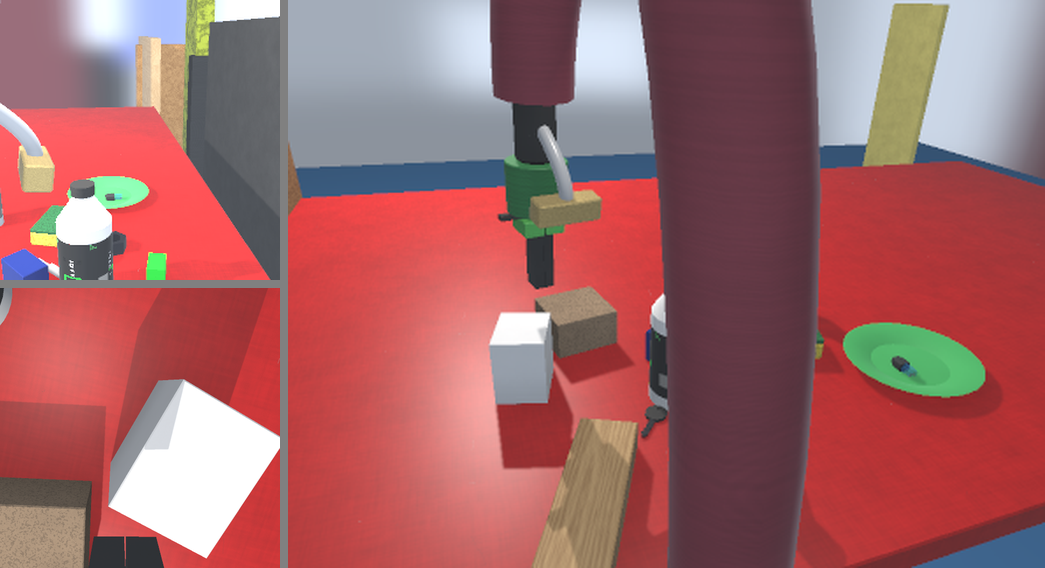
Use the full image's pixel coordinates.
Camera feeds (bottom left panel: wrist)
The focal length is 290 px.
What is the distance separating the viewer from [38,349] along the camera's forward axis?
0.644 feet

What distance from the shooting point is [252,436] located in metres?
0.14

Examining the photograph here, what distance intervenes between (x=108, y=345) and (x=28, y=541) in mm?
138

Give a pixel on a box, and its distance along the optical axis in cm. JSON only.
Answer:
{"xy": [19, 524], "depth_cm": 16.5}

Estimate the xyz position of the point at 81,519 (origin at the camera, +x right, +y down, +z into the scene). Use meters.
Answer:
(-0.035, 0.054, 0.168)

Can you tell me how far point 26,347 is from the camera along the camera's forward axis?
196 mm

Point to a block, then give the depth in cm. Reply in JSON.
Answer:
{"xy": [188, 465], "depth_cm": 13.7}

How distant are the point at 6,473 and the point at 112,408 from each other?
0.09m

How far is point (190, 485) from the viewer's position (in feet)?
0.46

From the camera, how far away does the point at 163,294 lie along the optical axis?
198 millimetres

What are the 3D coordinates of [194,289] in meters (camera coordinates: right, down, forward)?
(0.038, -0.095, 0.200)

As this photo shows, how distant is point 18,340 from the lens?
19.4 cm

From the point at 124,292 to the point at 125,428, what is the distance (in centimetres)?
9.4

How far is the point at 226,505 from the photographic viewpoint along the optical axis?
14.2cm

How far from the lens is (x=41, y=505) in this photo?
0.543ft
